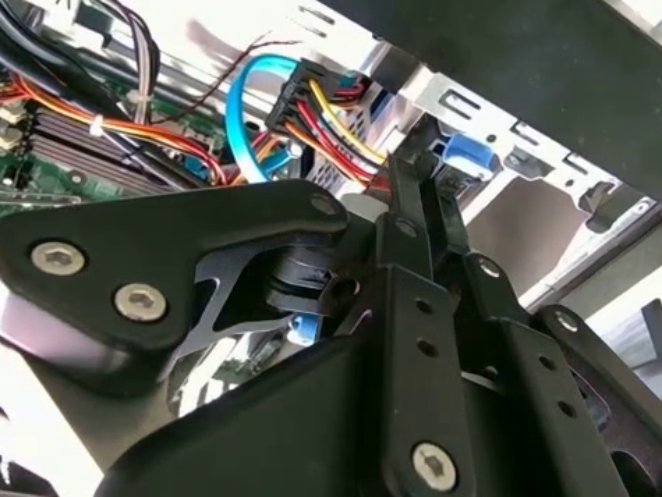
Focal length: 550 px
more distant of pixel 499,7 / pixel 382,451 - Pixel 499,7.
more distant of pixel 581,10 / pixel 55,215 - Pixel 581,10.
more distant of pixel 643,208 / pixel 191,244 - Pixel 643,208.
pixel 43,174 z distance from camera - 360 mm.
